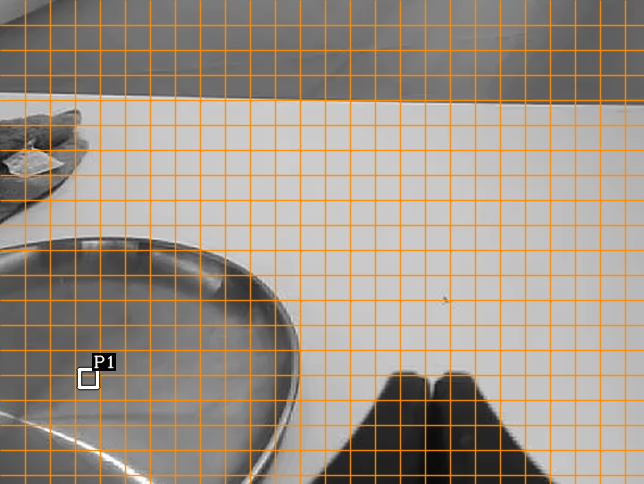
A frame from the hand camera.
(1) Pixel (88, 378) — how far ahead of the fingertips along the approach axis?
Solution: 22.6 centimeters
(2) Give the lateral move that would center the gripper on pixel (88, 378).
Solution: Left 16.3 centimeters
